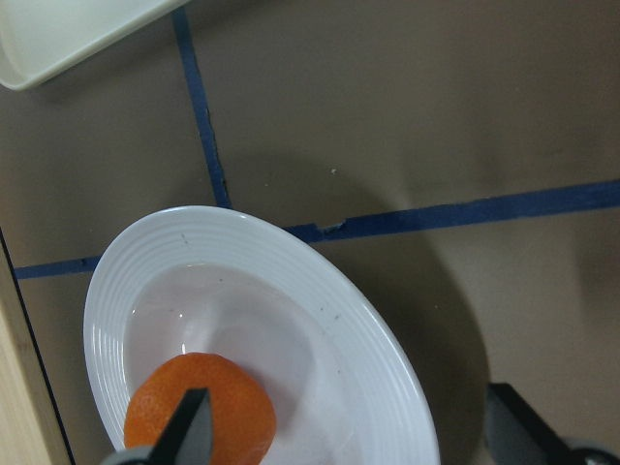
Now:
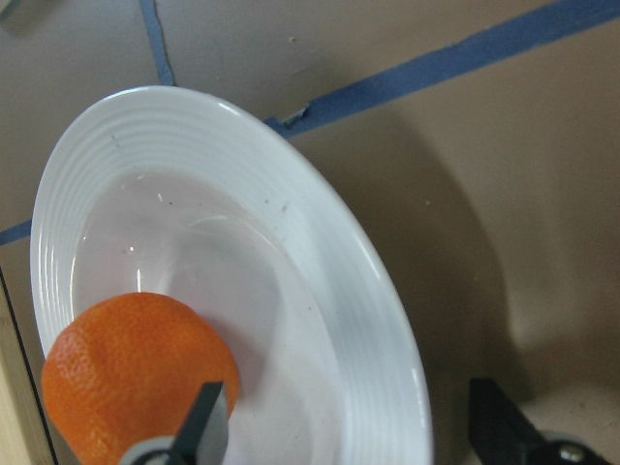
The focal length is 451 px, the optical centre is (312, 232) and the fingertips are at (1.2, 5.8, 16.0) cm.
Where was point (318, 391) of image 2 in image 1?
[341, 431]
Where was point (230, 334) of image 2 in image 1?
[265, 382]
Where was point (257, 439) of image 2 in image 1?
[286, 462]
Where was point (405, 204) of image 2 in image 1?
[419, 305]
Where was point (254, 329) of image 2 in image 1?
[287, 380]
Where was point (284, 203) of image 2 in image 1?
[336, 314]
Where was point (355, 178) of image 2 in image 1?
[381, 281]
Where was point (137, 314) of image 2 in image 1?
[201, 377]
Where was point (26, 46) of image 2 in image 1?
[67, 113]
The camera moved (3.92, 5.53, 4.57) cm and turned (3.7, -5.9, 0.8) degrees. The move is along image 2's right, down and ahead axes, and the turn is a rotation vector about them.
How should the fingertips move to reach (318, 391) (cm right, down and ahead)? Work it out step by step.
Same point in image 1: (341, 431)
Lens distortion: small
Without the rotation = (341, 431) rotated by (-3.7, 5.9, -0.8) degrees = (393, 469)
Parallax in y = 469 - 391 = 78 px
Pixels from centre = 469 - 232 = 237 px
Depth = (focal length · move down - pixels from centre · move ahead) / parallax = (451 · 5.53 - 237 · 4.57) / 78 = (2494.03 - 1083.09) / 78 = 1410.94 / 78 = 18.1 cm
Right of the camera = (x - centre x) · depth / focal length = (318 - 312) · 18.1 / 451 = 0.2 cm
Down from the camera = (y - centre y) · depth / focal length = (391 - 232) · 18.1 / 451 = 6.4 cm
Offset = (right, down, depth) - fingertips = (0.2, 6.4, 18.1) - (1.2, 5.8, 16.0) = (-1.0, 0.6, 2.1) cm
Between the fingers? no
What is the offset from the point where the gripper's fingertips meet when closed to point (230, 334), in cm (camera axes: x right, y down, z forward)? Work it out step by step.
Same point in image 1: (265, 382)
Lens distortion: small
Without the rotation = (265, 382) rotated by (-3.7, 5.9, -0.8) degrees = (313, 415)
Parallax in x = 313 - 230 = 83 px
Pixels from centre = 313 - 312 = 1 px
Depth = (focal length · move right - pixels from centre · move ahead) / parallax = (451 · 3.92 - 1 · 4.57) / 83 = (1767.92 - 4.57) / 83 = 1763.35 / 83 = 21.2 cm
Right of the camera = (x - centre x) · depth / focal length = (230 - 312) · 21.2 / 451 = -3.9 cm
Down from the camera = (y - centre y) · depth / focal length = (334 - 232) · 21.2 / 451 = 4.8 cm
Offset = (right, down, depth) - fingertips = (-3.9, 4.8, 21.2) - (1.2, 5.8, 16.0) = (-5.1, -1.0, 5.2) cm
Between the fingers? no
